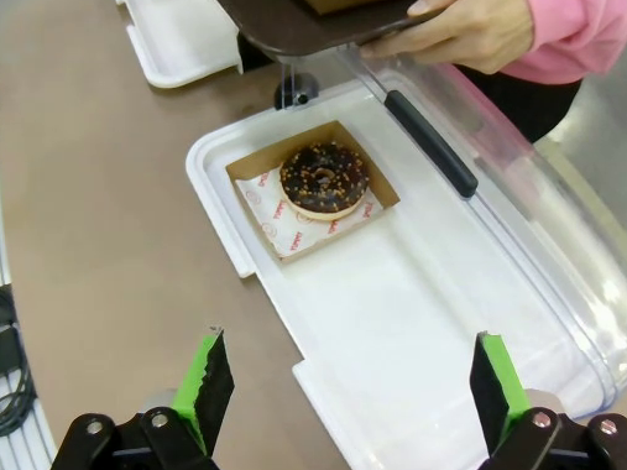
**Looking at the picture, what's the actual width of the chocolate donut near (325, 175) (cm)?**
About 9.2 cm

